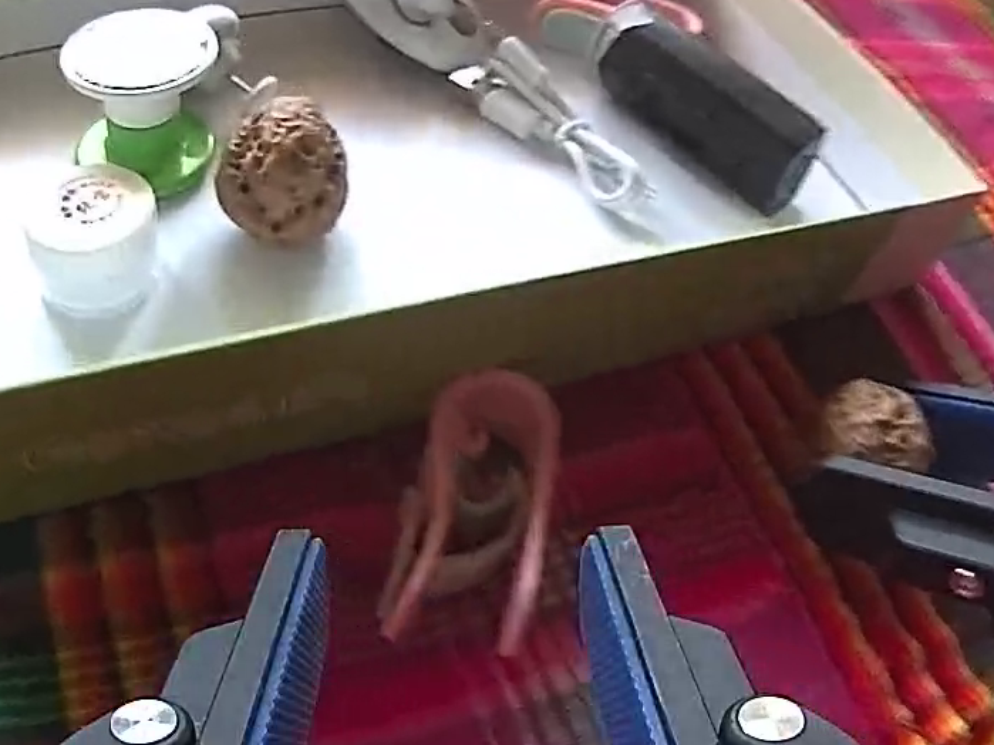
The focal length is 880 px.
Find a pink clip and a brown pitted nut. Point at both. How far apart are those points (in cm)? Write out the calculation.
Pink clip: at (494, 405), depth: about 15.0 cm
Brown pitted nut: at (280, 181), depth: about 16.4 cm
Difference across the image: about 5.8 cm
Depth difference = 16.4 - 15.0 = 1.4 cm
Straight-line distance = sqrt(difference across the image^2 + depth difference^2) = sqrt(5.8^2 + 1.4^2) = 6.0 cm
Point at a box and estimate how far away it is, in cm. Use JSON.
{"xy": [469, 252], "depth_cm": 19.1}
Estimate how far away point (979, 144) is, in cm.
27.5
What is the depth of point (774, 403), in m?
0.181
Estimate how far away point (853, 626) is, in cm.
14.8
